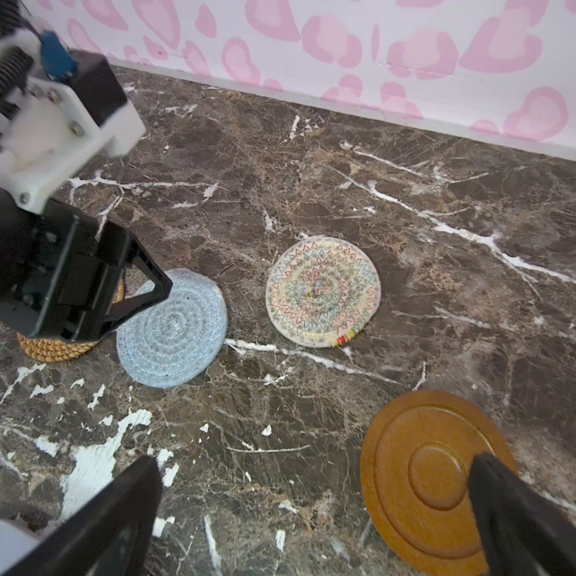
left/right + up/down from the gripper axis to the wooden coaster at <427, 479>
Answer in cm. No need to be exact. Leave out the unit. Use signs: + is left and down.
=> (-8, 13)
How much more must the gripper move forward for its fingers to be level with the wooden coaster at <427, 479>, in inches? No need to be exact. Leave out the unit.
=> 3
